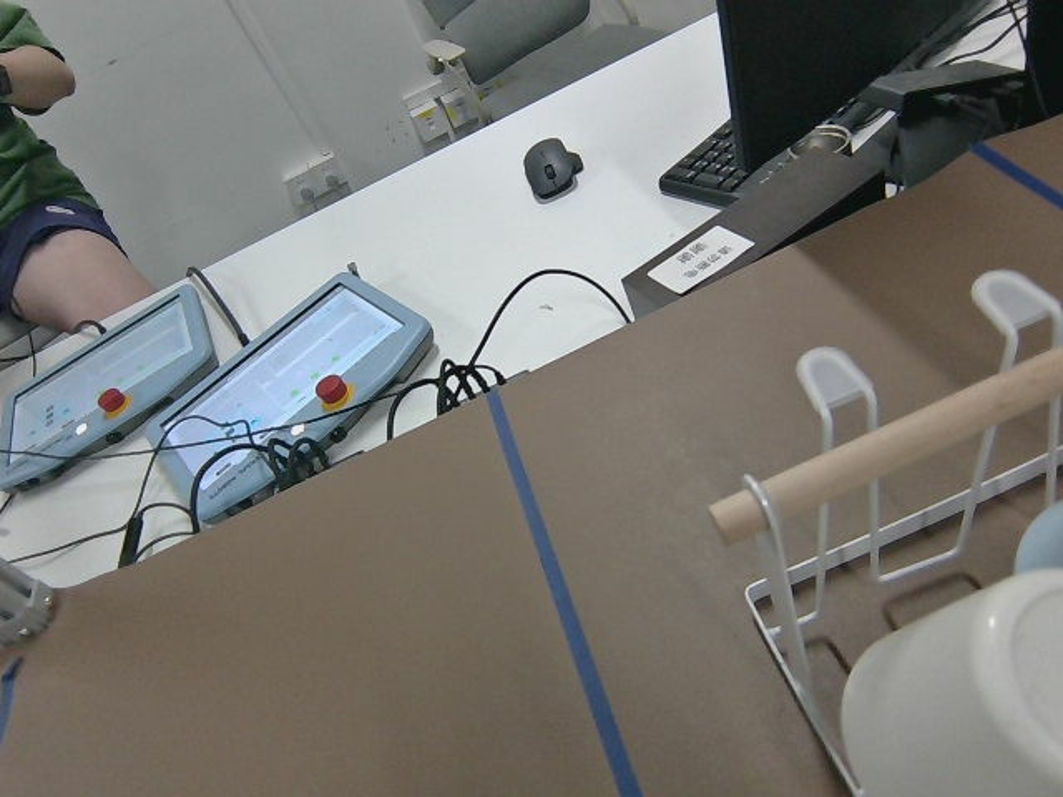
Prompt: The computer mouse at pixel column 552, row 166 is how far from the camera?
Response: About 94.1 centimeters from the camera.

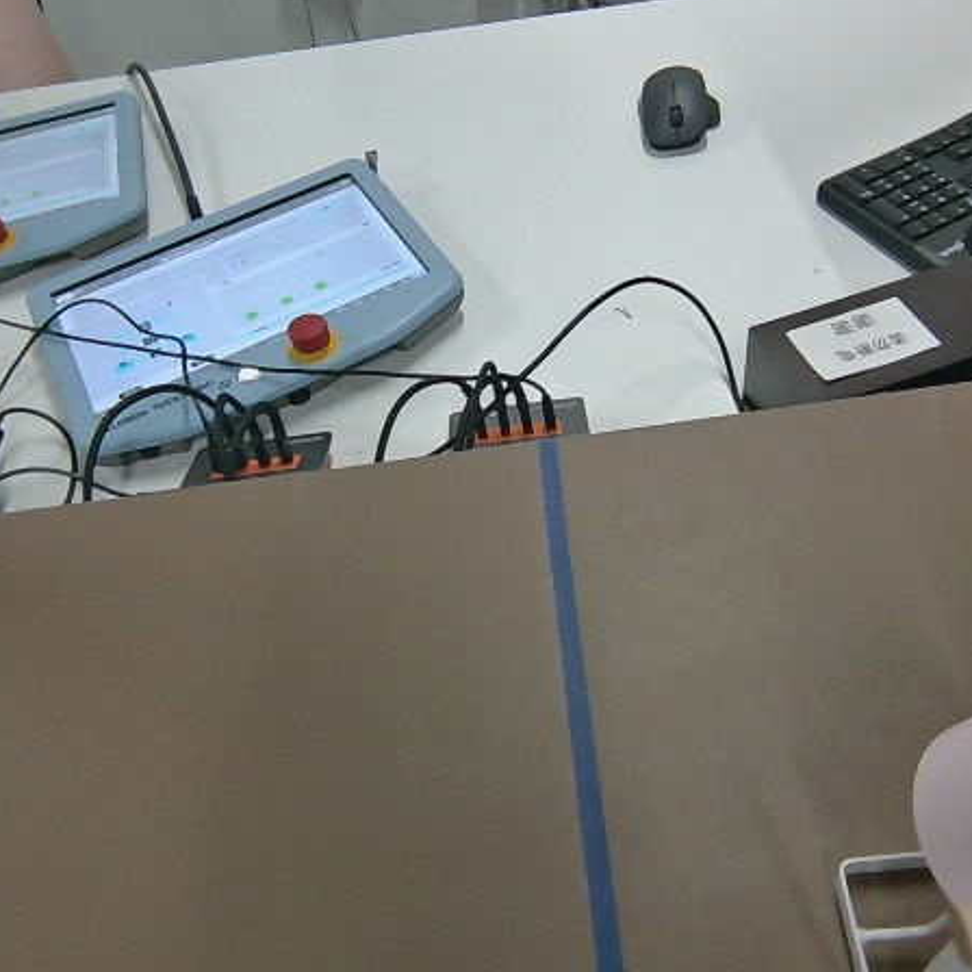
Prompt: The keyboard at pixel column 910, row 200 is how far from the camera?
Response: About 78.6 centimeters from the camera.

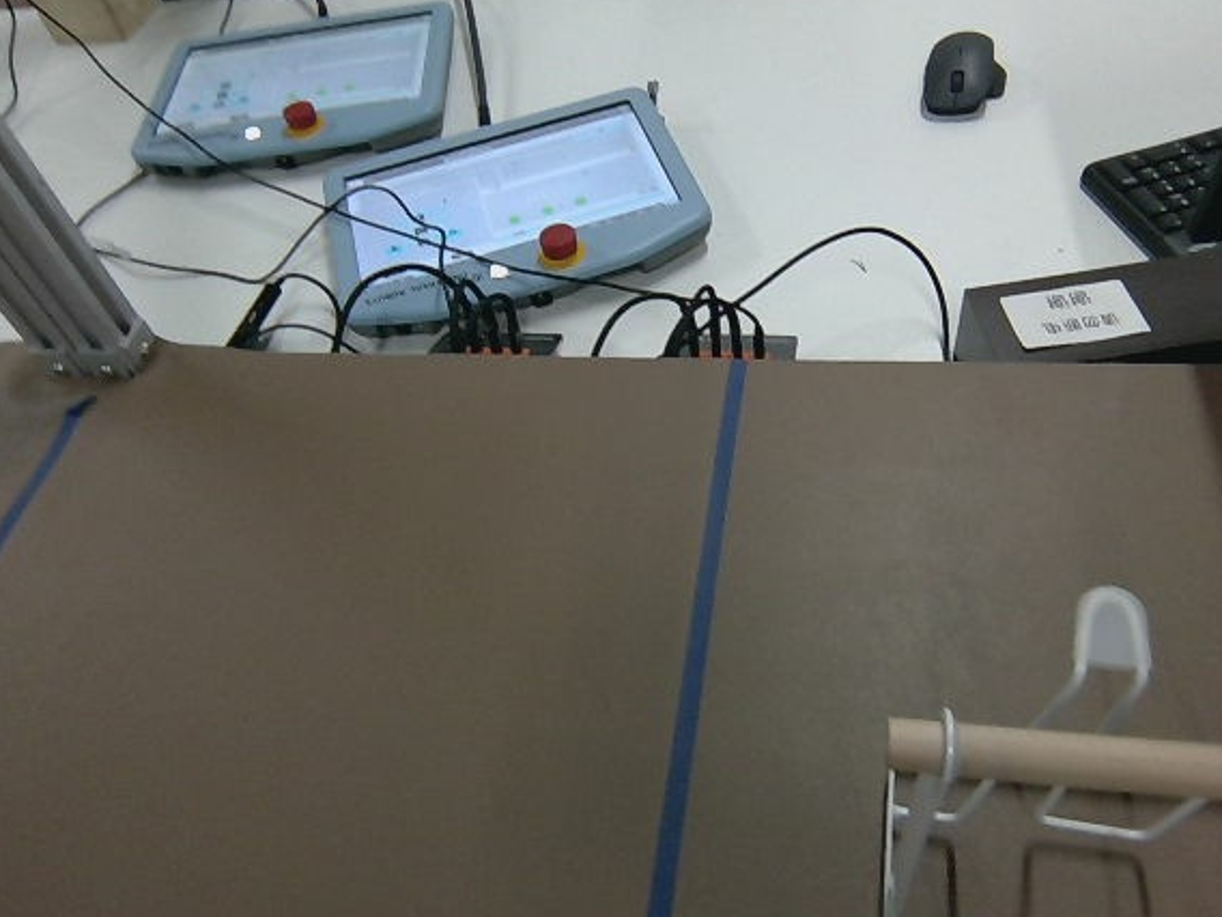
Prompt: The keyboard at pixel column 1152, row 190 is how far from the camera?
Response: About 76.9 centimeters from the camera.

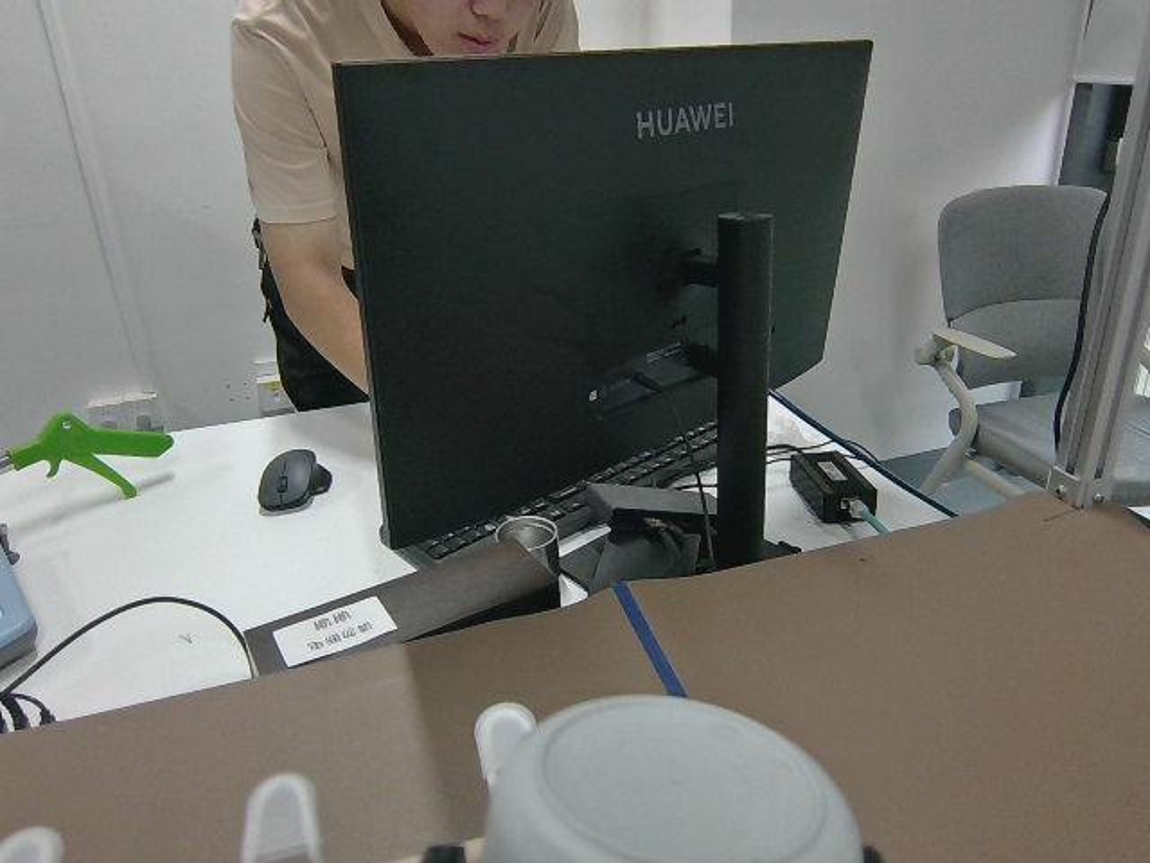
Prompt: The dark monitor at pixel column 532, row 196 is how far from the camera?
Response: About 54.1 centimeters from the camera.

